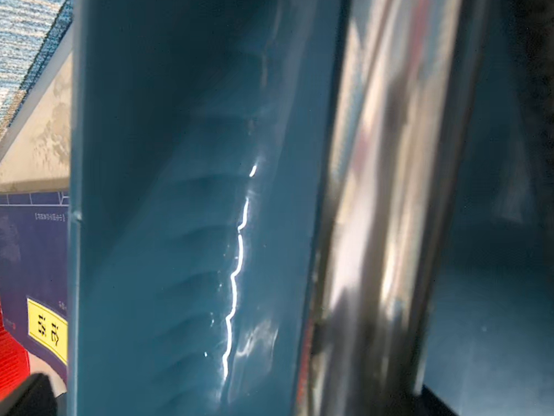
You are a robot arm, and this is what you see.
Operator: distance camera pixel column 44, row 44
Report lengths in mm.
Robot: Pixel column 44, row 44 sits about 251 mm away.
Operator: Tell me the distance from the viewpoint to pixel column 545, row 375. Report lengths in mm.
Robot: I'd say 120 mm.
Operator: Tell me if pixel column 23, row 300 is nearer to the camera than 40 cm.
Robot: yes
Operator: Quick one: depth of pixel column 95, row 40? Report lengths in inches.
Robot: 3.4 in, roughly.
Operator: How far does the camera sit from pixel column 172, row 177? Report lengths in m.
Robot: About 0.123 m.
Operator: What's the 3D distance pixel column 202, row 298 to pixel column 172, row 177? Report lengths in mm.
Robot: Straight line: 59 mm.
